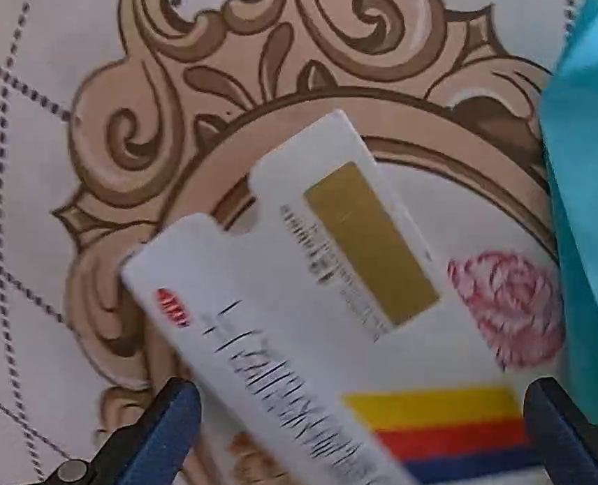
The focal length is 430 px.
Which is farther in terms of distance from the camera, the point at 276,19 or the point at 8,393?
the point at 8,393

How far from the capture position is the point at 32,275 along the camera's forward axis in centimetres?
11.9

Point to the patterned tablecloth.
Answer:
(8,80)

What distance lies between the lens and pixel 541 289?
0.361 ft

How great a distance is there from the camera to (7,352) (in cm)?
12.3

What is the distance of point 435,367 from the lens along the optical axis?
4.52 inches

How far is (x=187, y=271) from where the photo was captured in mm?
116

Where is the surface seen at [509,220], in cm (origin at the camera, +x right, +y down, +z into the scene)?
(5.8, -0.6, 10.9)

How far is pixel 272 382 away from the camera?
11.9 centimetres

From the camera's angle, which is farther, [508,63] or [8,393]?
[8,393]

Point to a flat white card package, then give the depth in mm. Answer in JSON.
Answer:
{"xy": [328, 317], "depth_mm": 115}

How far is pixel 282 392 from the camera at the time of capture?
0.119 m

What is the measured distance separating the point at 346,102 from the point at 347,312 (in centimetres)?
5.6

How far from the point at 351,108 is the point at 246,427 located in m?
0.097

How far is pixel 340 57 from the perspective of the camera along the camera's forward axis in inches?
4.19

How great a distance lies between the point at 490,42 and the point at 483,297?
0.238ft

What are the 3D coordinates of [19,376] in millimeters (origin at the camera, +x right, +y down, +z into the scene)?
(-102, 45, 125)

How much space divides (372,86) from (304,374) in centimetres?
8.1
